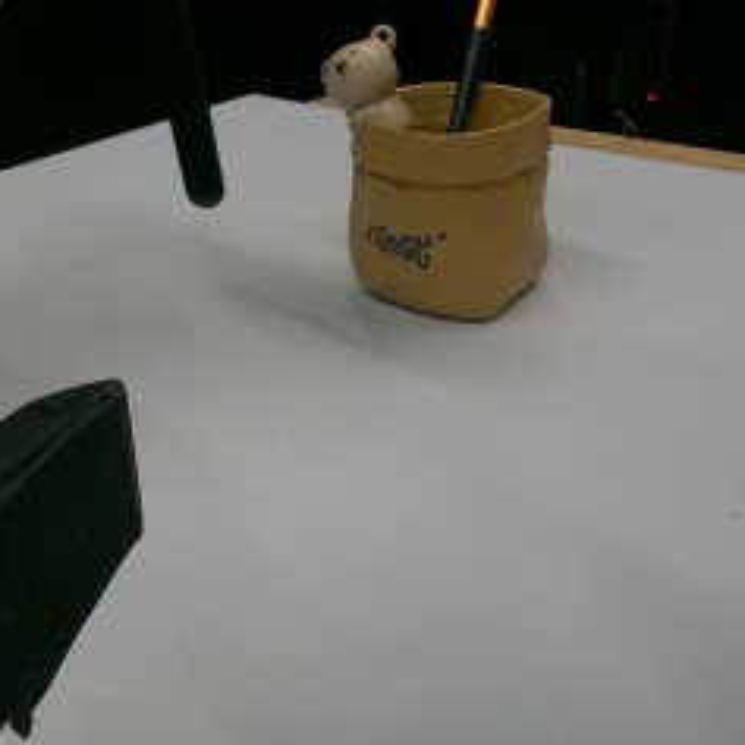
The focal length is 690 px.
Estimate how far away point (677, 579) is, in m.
0.170
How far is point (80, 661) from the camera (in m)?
0.165
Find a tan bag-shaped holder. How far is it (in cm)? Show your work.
Location: (447, 221)
Edge pixels: (353, 201), (542, 201)
Span in pixels = 542 - 353 = 189 px
Actual span: about 7.4 cm
Distance = focal length * actual span / span in pixels = 690 * 7.4 / 189 = 27.0 cm
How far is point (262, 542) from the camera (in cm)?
19.2
